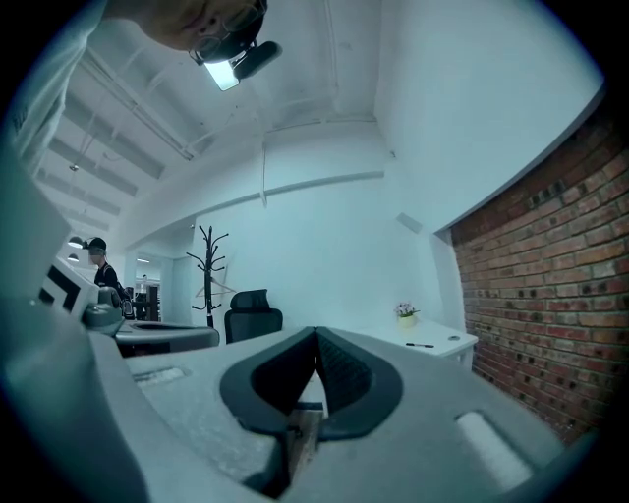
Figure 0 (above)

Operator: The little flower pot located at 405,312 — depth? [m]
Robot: 0.95
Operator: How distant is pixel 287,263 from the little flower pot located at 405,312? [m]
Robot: 1.07
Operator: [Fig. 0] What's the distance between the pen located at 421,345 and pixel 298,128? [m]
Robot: 2.64
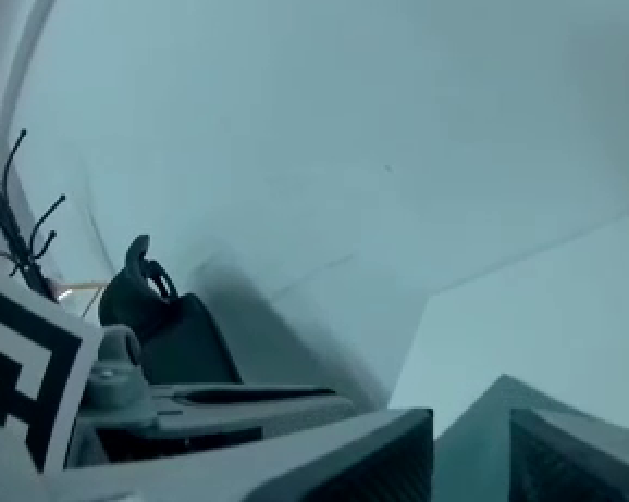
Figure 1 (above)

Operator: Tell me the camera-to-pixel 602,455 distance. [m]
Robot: 0.05
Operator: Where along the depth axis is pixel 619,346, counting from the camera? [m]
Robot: 0.21
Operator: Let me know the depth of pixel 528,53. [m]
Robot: 0.38
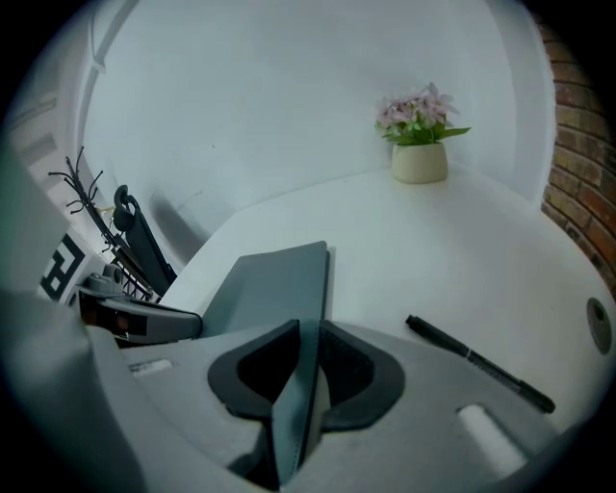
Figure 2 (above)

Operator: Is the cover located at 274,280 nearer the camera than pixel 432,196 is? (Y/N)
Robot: Y
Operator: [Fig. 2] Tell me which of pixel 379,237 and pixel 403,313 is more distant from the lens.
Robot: pixel 379,237
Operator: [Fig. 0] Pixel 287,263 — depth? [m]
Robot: 1.37
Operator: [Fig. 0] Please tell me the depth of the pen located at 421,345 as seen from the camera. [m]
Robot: 0.61
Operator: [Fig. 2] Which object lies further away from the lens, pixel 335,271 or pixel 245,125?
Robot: pixel 245,125
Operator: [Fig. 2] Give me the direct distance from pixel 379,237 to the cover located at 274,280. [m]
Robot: 0.14
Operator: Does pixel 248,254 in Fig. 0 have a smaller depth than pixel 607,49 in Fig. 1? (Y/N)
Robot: N
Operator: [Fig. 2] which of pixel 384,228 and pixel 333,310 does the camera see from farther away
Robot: pixel 384,228
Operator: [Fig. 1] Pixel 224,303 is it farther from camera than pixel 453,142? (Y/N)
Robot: Y
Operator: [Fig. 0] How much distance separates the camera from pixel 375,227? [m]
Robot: 1.31
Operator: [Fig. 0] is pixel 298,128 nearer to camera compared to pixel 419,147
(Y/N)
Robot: N
